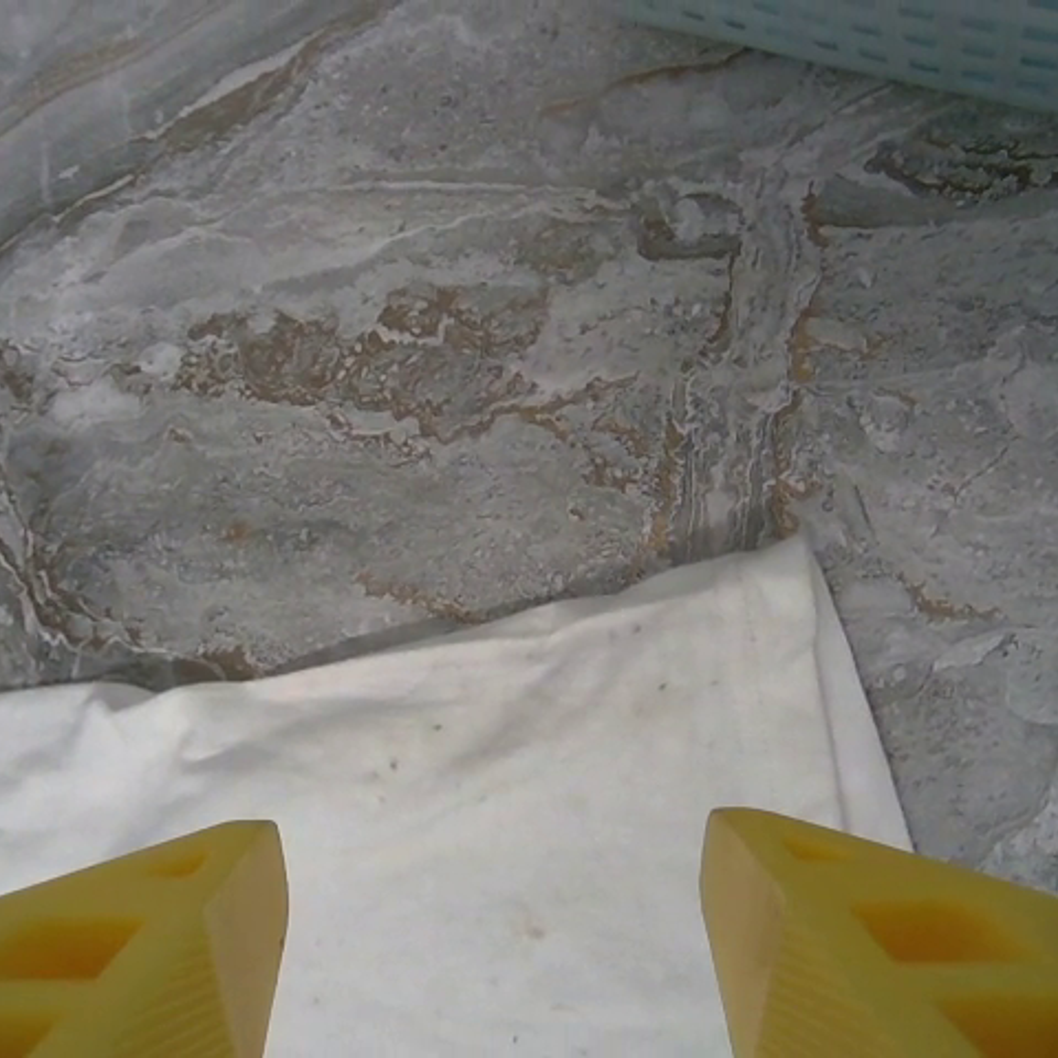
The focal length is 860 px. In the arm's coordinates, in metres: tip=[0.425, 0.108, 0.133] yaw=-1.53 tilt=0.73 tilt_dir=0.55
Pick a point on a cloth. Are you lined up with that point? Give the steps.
Cloth: pixel (488, 794)
Spot straight below the gripper: (691, 763)
Offset right in the image ~ -0.050 m
Offset up in the image ~ -0.008 m
Image right, in the arm's axes = (cos(yaw), sin(yaw)) = (cos(-1.53), sin(-1.53)) = (0.041, -0.999)
Image up, in the arm's axes = (-sin(yaw), cos(yaw)) = (0.999, 0.041)
Move = offset right * image right + offset up * image up = -0.050 * (0.041, -0.999) + (-0.008) * (0.999, 0.041) = (-0.010, 0.050) m
Target = tip + move = (0.425, 0.108) + (-0.010, 0.050) = (0.415, 0.158) m
Length of the move = sqrt((-0.010)**2 + 0.050**2) = 0.051 m
Lined up (within 0.02 m)? 0.051 >= 0.02, so no
